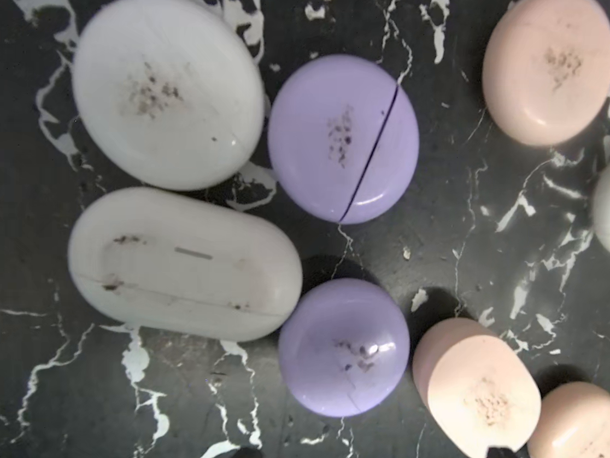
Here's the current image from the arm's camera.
Measured from the camera, the lilac earphone case at pixel 344,345 is 0.126 m away.
In the real scene, the lilac earphone case at pixel 344,345 and the spot at 68,74 are separated by 0.116 m, point to point.
Between the spot at 541,271 and the spot at 82,92, the nearer to the camera turns out to be the spot at 82,92.
The depth of the spot at 352,318 is 0.127 m.
The distance between the lens and the spot at 218,48 is 0.114 m.
Of the two, the spot at 489,204 and the spot at 144,238, the one nearest the camera is the spot at 144,238.
Going straight from the spot at 82,92 to the spot at 352,318 covers 0.098 m.
